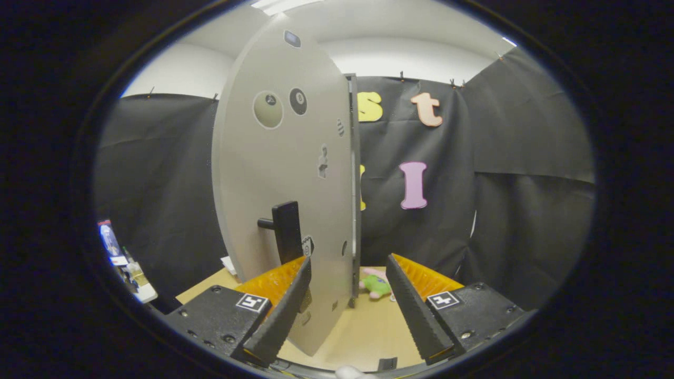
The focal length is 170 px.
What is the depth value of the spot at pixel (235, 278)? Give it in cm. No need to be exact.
66 cm.

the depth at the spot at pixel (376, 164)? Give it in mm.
965 mm.

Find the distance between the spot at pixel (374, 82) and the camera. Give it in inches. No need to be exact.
36 in.

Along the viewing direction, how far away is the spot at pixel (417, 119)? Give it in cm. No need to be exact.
89 cm.

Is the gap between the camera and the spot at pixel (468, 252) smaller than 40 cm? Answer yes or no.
No.

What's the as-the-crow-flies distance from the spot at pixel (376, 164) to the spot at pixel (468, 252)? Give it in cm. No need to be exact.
96 cm.

